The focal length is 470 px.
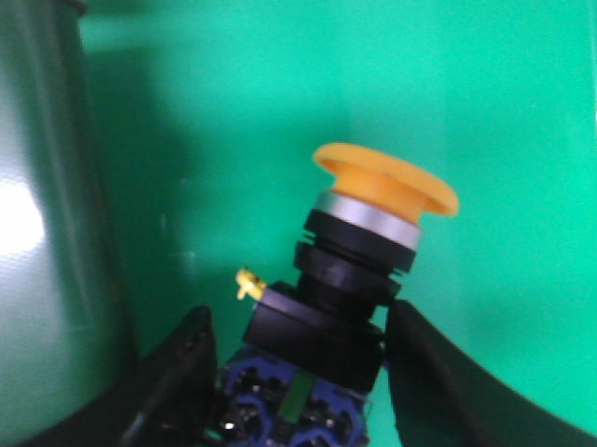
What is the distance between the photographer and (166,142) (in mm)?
166

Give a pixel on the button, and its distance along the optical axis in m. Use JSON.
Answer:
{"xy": [385, 189], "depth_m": 0.109}

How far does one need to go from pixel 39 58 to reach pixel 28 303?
0.049 metres

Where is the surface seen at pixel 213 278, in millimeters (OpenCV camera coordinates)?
(-31, 20, 171)

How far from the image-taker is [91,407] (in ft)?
0.242

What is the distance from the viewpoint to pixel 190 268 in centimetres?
17.0

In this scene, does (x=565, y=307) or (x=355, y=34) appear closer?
(x=355, y=34)

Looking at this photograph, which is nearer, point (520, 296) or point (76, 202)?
point (76, 202)

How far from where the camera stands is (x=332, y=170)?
12.3cm

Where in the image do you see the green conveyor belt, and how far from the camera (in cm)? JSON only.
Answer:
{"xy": [491, 110], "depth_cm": 18.5}

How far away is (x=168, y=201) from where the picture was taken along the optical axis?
0.167m

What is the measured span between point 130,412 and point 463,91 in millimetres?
164

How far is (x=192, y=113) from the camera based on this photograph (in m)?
0.167

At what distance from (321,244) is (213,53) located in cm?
9.4

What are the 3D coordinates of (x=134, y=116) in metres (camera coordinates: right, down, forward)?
(-0.057, -0.037, 0.164)

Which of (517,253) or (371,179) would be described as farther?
(517,253)

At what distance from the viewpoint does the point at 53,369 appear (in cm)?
9.9

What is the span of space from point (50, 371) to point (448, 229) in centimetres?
14.2

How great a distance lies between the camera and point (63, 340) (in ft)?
0.323
